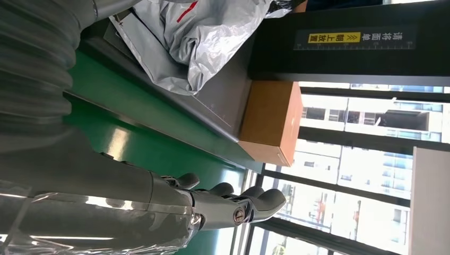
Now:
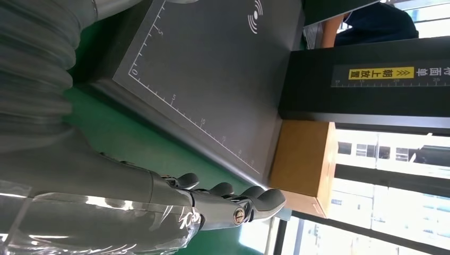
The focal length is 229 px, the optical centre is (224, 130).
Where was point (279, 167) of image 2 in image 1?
[249, 122]
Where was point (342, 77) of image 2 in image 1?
[302, 41]
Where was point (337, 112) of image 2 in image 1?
[298, 72]
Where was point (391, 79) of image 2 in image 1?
[342, 43]
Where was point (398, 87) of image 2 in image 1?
[347, 50]
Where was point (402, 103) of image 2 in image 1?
[349, 63]
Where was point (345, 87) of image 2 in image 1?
[305, 50]
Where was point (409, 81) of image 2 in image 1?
[356, 45]
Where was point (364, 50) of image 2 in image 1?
[322, 16]
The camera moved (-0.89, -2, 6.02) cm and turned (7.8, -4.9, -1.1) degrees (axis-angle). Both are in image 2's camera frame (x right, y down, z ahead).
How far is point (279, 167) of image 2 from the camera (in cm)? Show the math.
In image 1: (249, 122)
Lens distortion: small
With the camera's turn undone = (249, 122) rotated by (-7.8, 4.9, 1.1) degrees = (269, 154)
Shift in y = 154 − 167 = -13 px
Pixels from centre = 154 − 130 = 24 px
Depth = (focal length × move down − pixels from centre × move ahead) / shift = (229 × (-2) − 24 × 6.02) / (-13) = (-458 − 144.48) / (-13) = -602.48 / (-13) = 46.3 cm
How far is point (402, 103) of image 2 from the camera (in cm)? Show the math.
In image 1: (349, 63)
Lens distortion: small
With the camera's turn undone = (349, 63) rotated by (-7.8, 4.9, 1.1) degrees = (372, 96)
Shift in x = 372 − 402 = -30 px
Pixels from centre = 372 − 224 = 148 px
Depth = (focal length × move right − pixels from centre × move ahead) / shift = (229 × (-0.89) − 148 × 6.02) / (-30) = (-203.81 − 890.96) / (-30) = -1094.77 / (-30) = 36.5 cm
